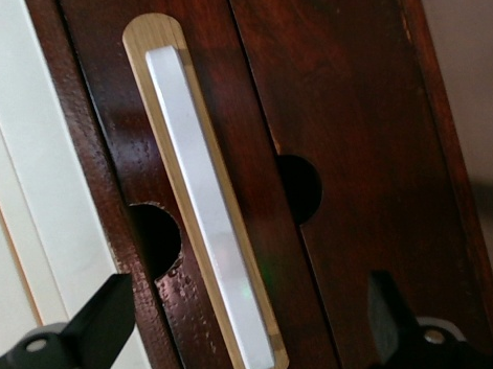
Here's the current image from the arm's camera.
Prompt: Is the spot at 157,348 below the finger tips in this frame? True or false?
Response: True.

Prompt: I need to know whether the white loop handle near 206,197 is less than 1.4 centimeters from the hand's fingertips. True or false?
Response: False.

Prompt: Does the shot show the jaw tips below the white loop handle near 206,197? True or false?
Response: True.

